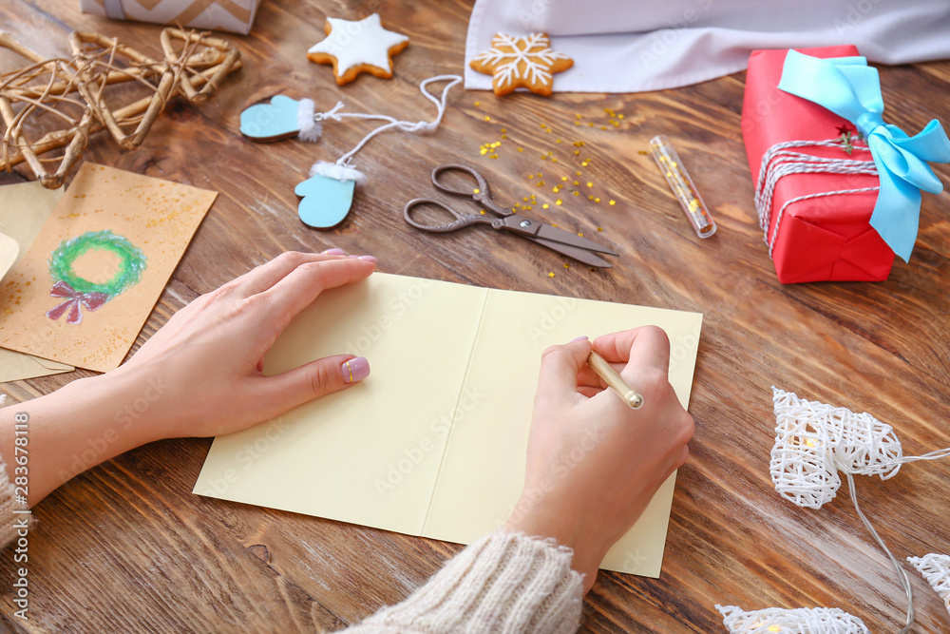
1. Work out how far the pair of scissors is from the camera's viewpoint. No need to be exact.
~0.57 m
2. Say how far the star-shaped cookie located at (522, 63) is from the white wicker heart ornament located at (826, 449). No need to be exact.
~0.34 m
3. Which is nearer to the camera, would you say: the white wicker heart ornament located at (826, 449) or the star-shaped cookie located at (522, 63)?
the white wicker heart ornament
